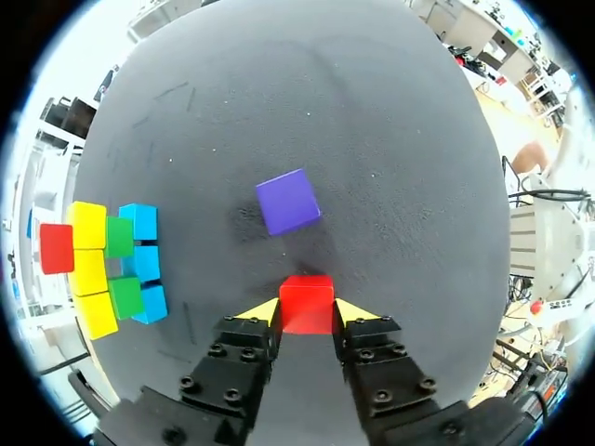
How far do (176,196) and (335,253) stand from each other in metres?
0.140

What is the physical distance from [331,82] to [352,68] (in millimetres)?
34

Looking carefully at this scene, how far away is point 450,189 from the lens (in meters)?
0.130

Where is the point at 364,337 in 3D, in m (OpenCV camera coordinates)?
(0.024, 0.045, 0.068)

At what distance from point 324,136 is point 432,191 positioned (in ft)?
0.315

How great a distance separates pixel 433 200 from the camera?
0.428 ft

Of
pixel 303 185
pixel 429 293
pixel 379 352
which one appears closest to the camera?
pixel 379 352

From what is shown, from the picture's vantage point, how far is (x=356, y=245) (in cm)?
13.2

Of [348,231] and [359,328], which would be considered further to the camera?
[348,231]

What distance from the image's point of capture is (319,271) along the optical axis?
0.435ft

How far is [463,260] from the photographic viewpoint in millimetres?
126

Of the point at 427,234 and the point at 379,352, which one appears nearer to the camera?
the point at 379,352

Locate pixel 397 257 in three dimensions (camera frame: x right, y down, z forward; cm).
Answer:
(6.6, 2.2, 13.0)

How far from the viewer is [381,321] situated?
0.077 m

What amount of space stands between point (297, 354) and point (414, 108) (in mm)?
235

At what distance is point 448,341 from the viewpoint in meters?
0.122

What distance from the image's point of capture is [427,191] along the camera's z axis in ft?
0.431
